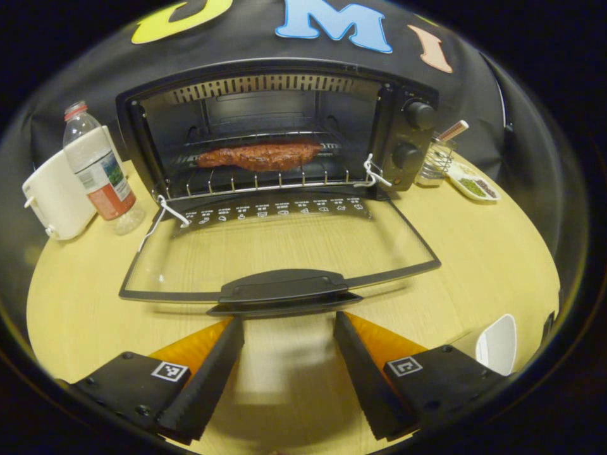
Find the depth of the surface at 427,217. 0.258 metres
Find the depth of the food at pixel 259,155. 0.196 metres
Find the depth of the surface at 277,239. 0.222 metres
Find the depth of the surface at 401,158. 0.213 metres
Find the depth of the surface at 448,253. 0.209 metres
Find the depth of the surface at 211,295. 0.128 metres
